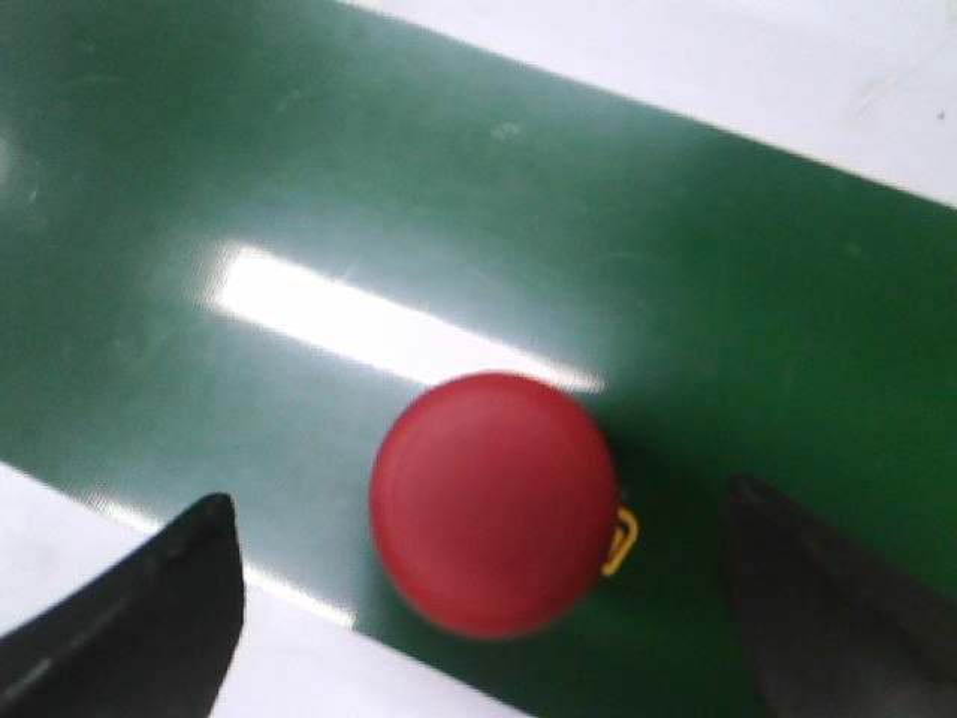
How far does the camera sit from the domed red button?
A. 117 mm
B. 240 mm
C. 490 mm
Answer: A
